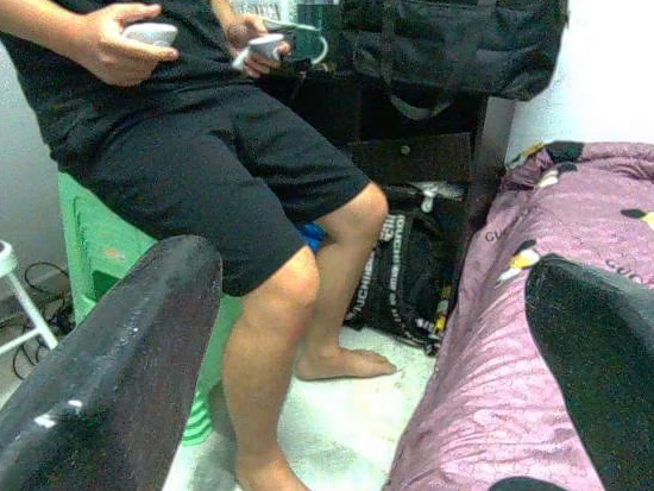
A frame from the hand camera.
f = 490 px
What's the camera's distance to the surface at (258,216), in centimetres?
=> 69.5 centimeters from the camera.
Which of the surface at (456,235) and the surface at (584,436) is at the greater distance from the camera?
=> the surface at (456,235)
The surface at (205,288) or the surface at (447,466), farther from camera?
=> The surface at (447,466), I'd say.
what depth is the surface at (333,208) at
Answer in centimetres.
=> 90.1 centimeters or so.
